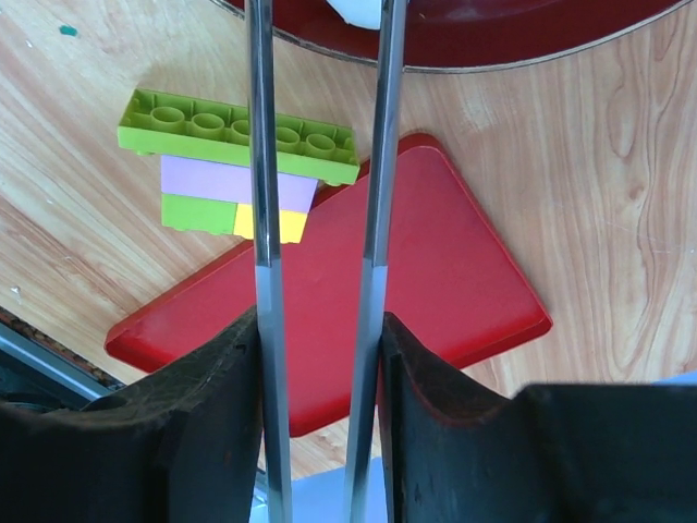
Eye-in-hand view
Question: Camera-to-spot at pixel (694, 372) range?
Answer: Around 43.8 centimeters

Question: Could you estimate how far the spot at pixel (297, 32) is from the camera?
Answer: Around 16.1 centimeters

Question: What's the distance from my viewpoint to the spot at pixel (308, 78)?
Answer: Around 19.9 centimeters

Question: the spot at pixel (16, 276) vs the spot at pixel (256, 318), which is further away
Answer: The spot at pixel (16, 276)

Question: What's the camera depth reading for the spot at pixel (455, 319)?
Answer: Around 33.7 centimeters

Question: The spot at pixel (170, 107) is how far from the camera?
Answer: Around 19.2 centimeters

